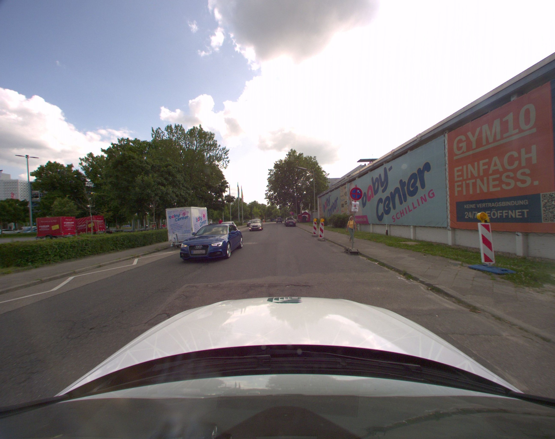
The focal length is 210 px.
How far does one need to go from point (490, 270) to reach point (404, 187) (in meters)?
14.1

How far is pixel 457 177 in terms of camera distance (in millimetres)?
12576

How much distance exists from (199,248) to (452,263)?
850cm

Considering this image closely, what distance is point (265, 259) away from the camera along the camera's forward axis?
25.8ft

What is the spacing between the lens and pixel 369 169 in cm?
2406

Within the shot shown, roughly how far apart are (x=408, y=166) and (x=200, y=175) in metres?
33.4

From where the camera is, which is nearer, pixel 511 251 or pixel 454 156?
pixel 511 251

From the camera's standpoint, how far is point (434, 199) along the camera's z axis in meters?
14.5

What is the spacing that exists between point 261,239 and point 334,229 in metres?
9.91

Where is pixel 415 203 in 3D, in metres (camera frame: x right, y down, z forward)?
(10.64, -1.13, 16.50)

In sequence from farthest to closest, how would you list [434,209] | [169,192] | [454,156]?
[169,192] → [434,209] → [454,156]

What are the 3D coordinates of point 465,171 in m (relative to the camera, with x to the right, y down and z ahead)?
(10.67, -2.66, 12.05)

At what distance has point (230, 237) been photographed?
8.97 meters

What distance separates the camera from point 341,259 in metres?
7.72

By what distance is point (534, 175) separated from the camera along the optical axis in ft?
29.0

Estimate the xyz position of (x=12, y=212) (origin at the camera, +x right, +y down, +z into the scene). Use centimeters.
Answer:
(-4198, -89, 3248)

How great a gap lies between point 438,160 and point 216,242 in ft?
49.7

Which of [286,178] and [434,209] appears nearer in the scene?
[434,209]

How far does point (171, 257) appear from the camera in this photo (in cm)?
896

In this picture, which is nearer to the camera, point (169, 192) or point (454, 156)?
point (454, 156)

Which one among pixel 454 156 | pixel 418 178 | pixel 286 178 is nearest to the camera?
pixel 454 156

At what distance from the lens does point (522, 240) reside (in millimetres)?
9400

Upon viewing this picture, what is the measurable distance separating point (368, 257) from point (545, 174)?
26.6ft
